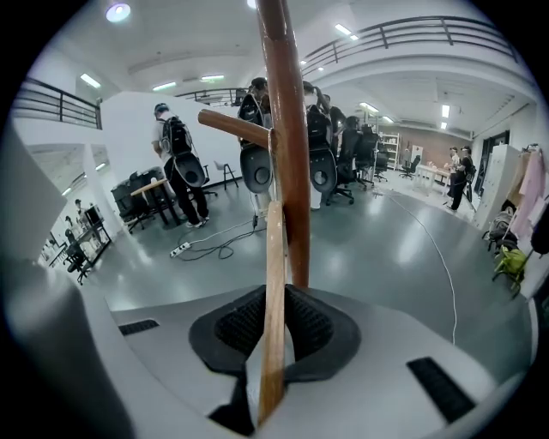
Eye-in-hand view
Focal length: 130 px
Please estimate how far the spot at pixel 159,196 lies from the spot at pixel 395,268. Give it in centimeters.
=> That's roughly 433.4 centimeters.
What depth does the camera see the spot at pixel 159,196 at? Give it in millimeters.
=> The camera is 2482 millimeters from the spot at pixel 159,196.
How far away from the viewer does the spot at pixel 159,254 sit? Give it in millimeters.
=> About 1322 millimeters from the camera.
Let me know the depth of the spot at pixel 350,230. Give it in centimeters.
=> About 133.9 centimeters from the camera.
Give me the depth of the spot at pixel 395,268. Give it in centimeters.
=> Roughly 83.7 centimeters from the viewpoint.
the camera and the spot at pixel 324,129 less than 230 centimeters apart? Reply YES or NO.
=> YES
